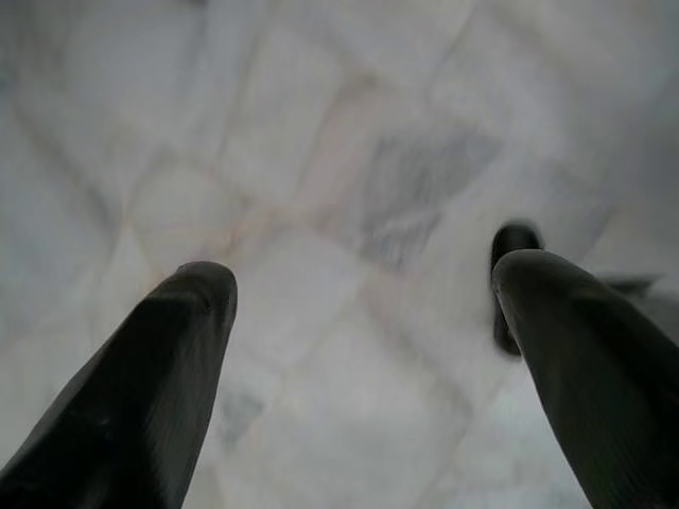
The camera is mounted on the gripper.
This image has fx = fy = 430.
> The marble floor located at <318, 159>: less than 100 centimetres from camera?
Yep
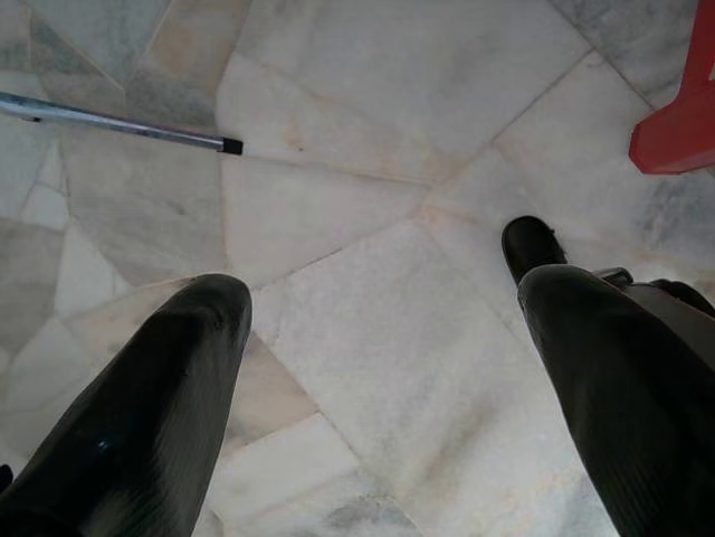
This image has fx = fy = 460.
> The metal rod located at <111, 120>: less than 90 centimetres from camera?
Yep
